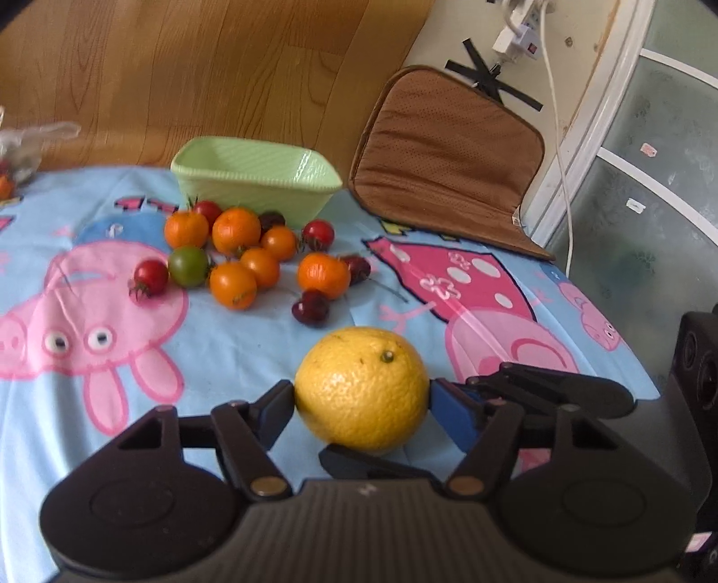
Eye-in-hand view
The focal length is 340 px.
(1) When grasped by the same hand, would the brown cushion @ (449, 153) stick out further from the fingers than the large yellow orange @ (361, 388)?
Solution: yes
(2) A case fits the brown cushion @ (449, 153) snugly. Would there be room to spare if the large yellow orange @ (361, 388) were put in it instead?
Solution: yes
